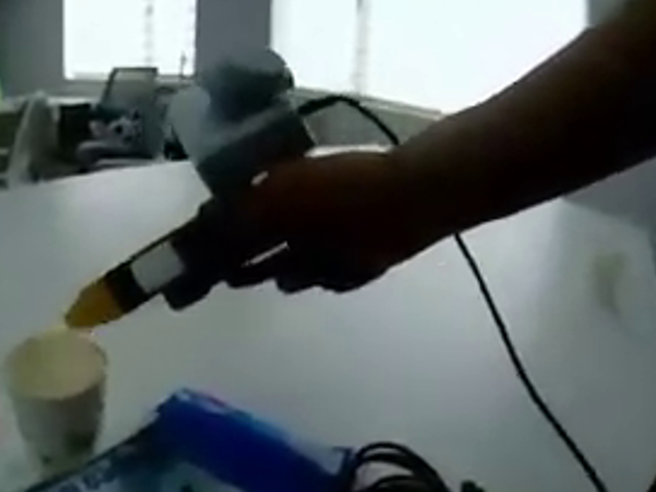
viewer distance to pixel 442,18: 219.7 centimeters
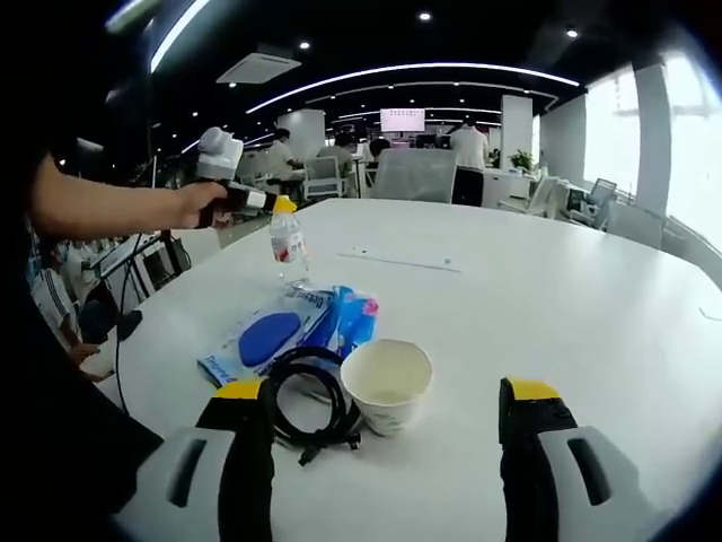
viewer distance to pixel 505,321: 33.4 centimeters
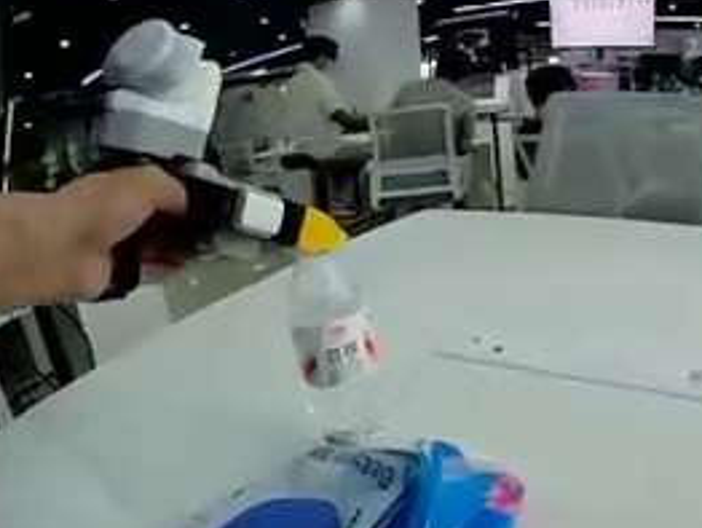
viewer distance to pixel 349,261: 99.0 centimeters
